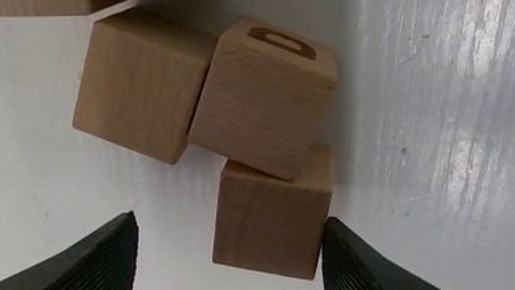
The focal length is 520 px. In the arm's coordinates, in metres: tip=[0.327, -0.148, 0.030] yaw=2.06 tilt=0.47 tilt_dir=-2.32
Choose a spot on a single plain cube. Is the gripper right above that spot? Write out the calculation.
Single plain cube: at (275, 220)
Spot straight below the gripper: (227, 227)
Error right in the picture ≈ 0.014 m
Error up in the picture ≈ 0.007 m
Picture right, in the arm's axes = (cos(yaw), sin(yaw)) = (cos(2.06), sin(2.06)) = (-0.470, 0.883)
Picture up, in the arm's axes = (-sin(yaw), cos(yaw)) = (-0.883, -0.470)
Move = error right * picture right + error up * picture up = 0.014 * (-0.470, 0.883) + 0.007 * (-0.883, -0.470) = (-0.013, 0.009) m
Goal = tip + move = (0.327, -0.148) + (-0.013, 0.009) = (0.314, -0.139) m
Distance to move = sqrt((-0.013)^2 + 0.009^2) = 0.016 m
Lined up (within 0.02 m)? 0.016 < 0.02, so yes
